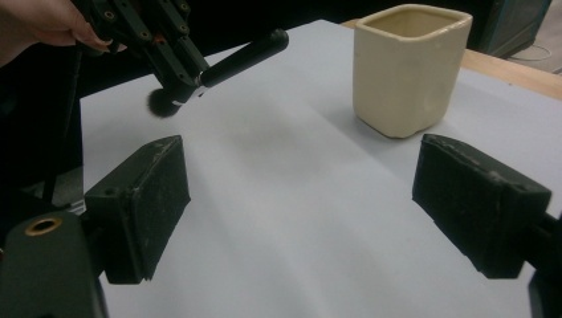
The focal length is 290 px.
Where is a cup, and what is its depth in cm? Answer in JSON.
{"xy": [412, 68], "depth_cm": 24.5}
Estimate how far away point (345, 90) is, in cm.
39.4
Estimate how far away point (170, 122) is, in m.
0.393
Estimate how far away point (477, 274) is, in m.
0.191
